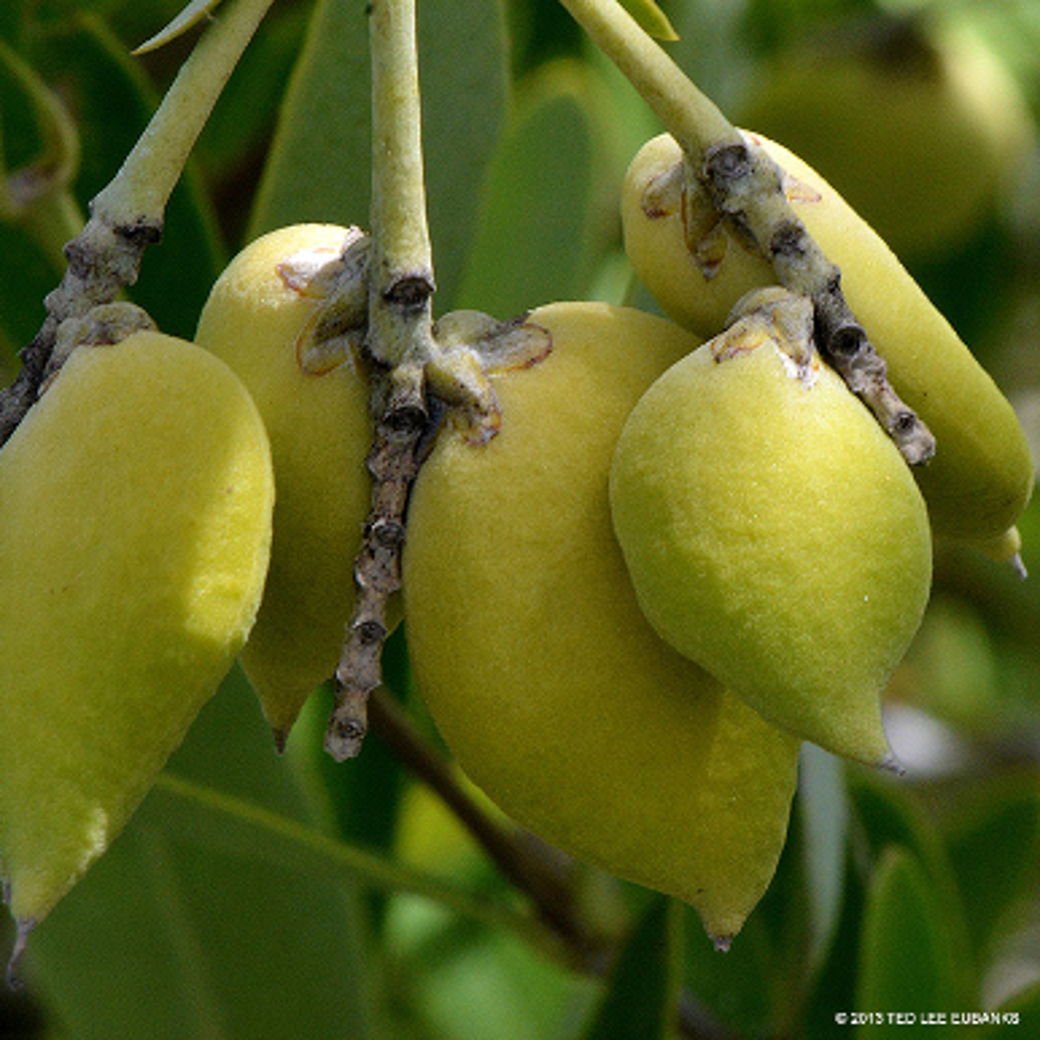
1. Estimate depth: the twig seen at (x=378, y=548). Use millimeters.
117 mm
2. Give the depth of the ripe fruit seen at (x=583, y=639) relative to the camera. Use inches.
4.5 in
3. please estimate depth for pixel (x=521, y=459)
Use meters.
0.116 m
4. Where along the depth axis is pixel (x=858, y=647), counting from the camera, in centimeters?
10.9 cm
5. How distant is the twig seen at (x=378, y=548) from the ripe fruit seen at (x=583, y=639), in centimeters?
1.1 cm
